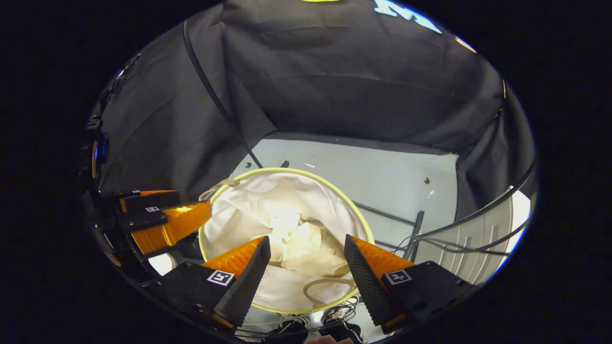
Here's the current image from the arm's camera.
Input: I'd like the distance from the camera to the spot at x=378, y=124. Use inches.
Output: Roughly 32.2 in.
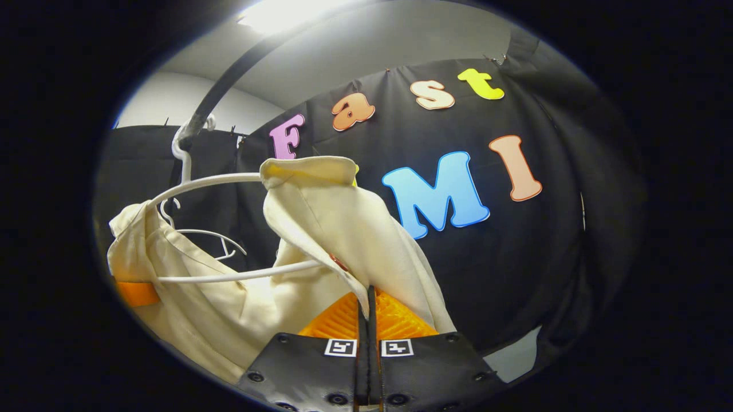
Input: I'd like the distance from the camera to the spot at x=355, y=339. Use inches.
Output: Roughly 2.9 in.
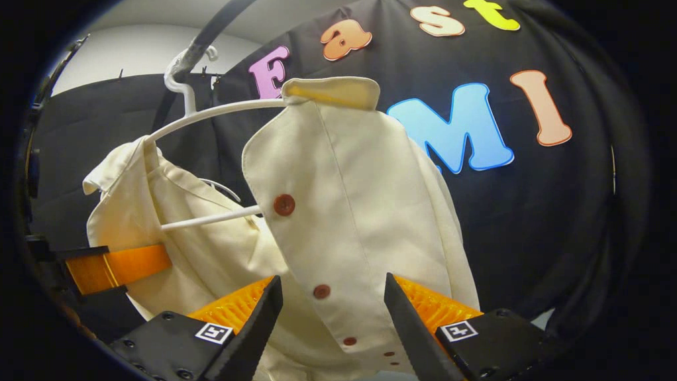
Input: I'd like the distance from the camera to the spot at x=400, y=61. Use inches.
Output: Roughly 23.6 in.
